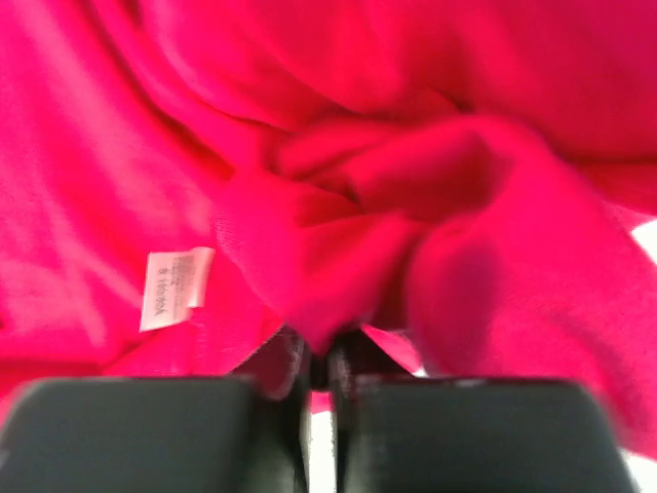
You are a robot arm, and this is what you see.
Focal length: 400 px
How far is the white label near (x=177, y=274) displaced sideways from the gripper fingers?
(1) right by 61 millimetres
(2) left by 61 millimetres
2
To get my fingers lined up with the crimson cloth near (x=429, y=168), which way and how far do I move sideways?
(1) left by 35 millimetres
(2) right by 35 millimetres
2
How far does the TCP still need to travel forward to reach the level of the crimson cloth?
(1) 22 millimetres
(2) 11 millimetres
1
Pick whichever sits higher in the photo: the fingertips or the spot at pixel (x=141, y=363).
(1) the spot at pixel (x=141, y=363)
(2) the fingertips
2
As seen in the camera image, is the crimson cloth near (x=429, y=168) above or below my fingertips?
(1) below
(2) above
2
